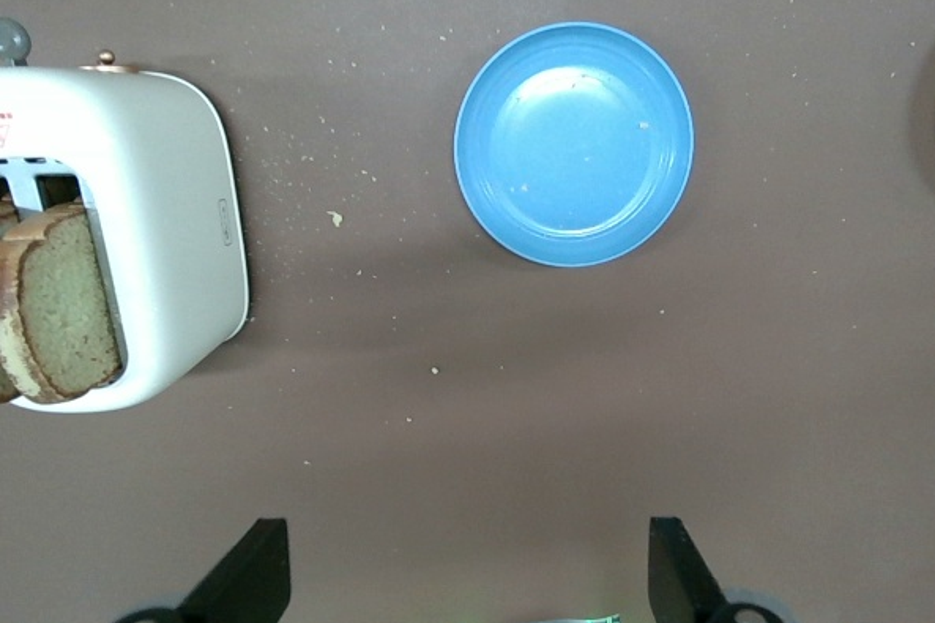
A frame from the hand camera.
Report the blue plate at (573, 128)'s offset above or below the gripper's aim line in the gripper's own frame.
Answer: up by 176 mm
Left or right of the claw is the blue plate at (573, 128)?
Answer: right
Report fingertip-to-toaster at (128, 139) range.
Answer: 340 mm
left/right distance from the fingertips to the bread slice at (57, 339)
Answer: left by 248 mm
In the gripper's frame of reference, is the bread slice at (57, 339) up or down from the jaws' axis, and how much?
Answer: up by 24 mm
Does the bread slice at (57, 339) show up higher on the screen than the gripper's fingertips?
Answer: yes
